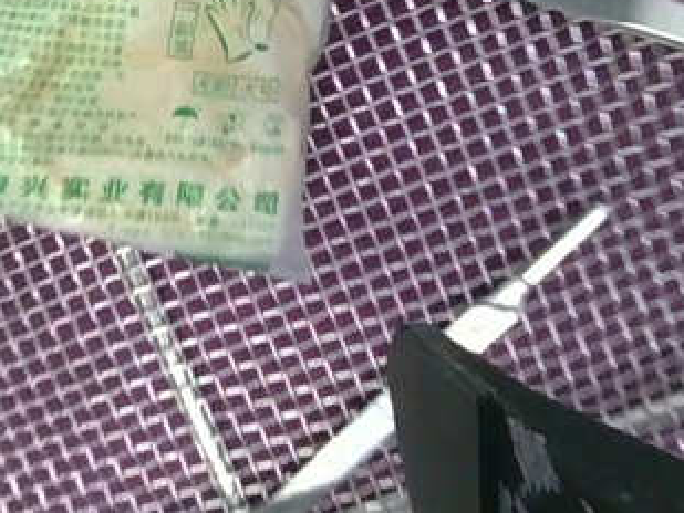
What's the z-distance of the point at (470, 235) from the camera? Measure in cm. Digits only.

22.0

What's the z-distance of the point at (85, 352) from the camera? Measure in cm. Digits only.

21.9

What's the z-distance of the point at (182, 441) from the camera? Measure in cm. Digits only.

22.9

